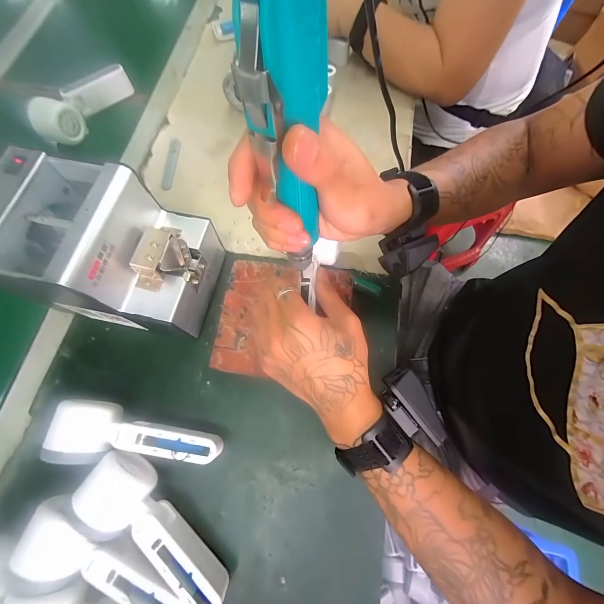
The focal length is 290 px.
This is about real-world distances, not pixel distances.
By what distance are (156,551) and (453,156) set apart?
46.0cm

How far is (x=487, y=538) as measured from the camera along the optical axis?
21.8 cm

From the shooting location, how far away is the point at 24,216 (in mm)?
261

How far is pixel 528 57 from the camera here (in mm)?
486

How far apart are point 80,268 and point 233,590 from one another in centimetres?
32.0

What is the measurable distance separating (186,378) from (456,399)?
1.088ft

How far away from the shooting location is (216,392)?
33.6 cm

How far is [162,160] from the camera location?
45.1cm

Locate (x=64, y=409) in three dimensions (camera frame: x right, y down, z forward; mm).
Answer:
(-227, 103, 275)

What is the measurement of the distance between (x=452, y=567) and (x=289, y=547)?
14.7 cm

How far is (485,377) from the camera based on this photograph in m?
0.33

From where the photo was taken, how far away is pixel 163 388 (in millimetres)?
335

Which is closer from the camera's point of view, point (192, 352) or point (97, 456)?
point (97, 456)

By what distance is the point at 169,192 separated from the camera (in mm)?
423

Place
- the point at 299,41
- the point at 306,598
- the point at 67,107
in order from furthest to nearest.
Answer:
the point at 67,107 → the point at 306,598 → the point at 299,41

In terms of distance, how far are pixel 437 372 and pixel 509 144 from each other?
284 mm

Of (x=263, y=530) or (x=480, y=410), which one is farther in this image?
(x=480, y=410)

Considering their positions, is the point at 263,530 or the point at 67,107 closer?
the point at 263,530

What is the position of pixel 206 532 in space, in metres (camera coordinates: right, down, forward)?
(-0.096, 0.230, 0.288)

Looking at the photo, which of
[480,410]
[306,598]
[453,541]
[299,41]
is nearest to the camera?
[299,41]

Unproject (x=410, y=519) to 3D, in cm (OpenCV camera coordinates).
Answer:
(8.5, 17.0, 22.5)

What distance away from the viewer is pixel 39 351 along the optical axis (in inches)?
13.91

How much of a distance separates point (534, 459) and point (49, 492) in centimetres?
47.7
